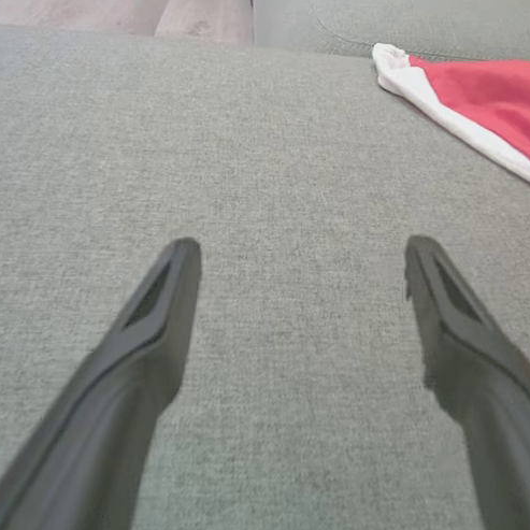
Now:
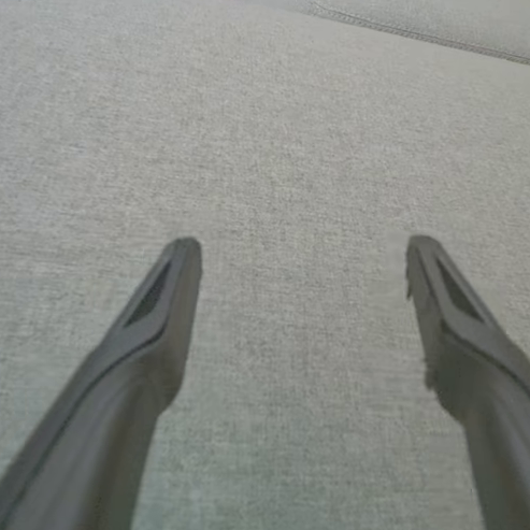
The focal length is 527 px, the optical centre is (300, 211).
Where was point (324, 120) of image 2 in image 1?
[364, 184]
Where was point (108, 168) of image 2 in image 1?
[142, 271]
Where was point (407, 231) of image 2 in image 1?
hidden
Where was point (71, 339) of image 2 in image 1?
hidden
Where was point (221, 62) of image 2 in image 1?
[251, 128]
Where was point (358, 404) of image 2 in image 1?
out of view
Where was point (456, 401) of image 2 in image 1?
on the gripper
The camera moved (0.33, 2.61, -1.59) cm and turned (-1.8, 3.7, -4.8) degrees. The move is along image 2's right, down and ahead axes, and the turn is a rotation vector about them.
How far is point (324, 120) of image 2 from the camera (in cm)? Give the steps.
Same point in image 1: (364, 184)
Lens distortion: small
Without the rotation = (364, 184) rotated by (1.8, -3.7, 4.8) degrees = (333, 172)
Parallax in y = 172 − 120 = 52 px
Pixels from centre = 172 − 211 = -39 px
Depth = (focal length × move down − pixels from centre × move ahead) ÷ parallax = (527 × 2.61 − (-39) × (-1.59)) ÷ 52 = (1375.47 − 62.01) ÷ 52 = 1313.46 ÷ 52 = 25.3 cm
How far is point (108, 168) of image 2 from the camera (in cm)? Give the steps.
Same point in image 1: (142, 271)
Lens distortion: small
Without the rotation = (142, 271) rotated by (1.8, -3.7, 4.8) degrees = (101, 240)
Parallax in y = 240 − 168 = 72 px
Pixels from centre = 240 − 211 = 29 px
Depth = (focal length × move down − pixels from centre × move ahead) ÷ parallax = (527 × 2.61 − 29 × (-1.59)) ÷ 72 = (1375.47 − (-46.11)) ÷ 72 = 1421.58 ÷ 72 = 19.7 cm
